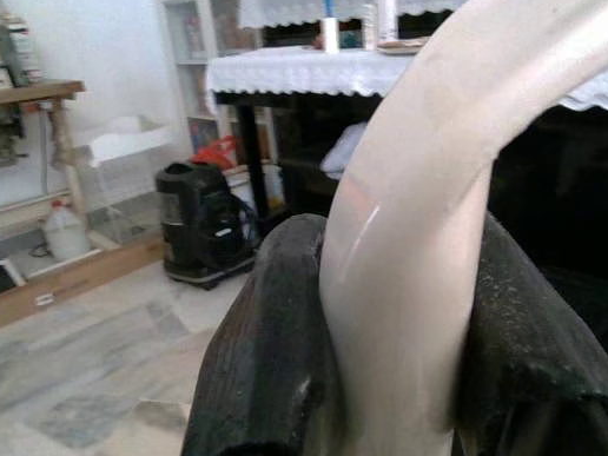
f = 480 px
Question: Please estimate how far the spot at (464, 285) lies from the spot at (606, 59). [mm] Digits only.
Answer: 51

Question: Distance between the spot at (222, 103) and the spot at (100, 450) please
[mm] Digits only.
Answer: 1084

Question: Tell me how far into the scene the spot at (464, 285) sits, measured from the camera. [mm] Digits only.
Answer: 60

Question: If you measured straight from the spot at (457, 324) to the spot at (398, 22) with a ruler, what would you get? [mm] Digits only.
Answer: 1473

